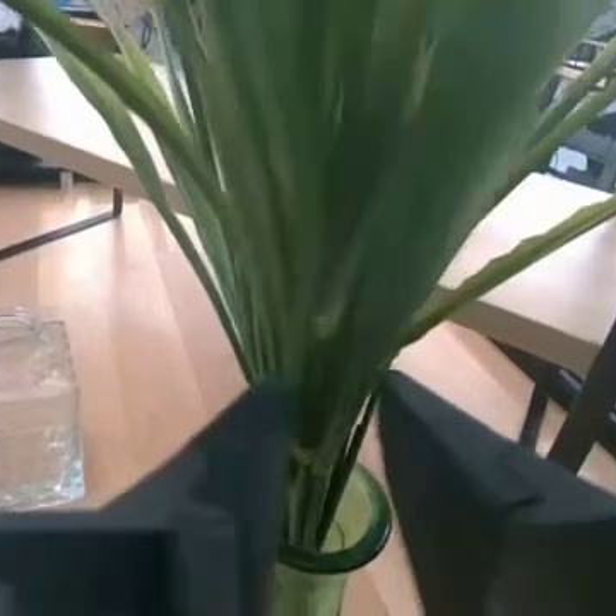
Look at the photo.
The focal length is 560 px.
How far must the end effector travel sideways and vertically to aim directly at the vased flowers located at (x=324, y=257)? (in cm) Return JSON. Count right and down as positive. -> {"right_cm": -0.5, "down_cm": -3.2}
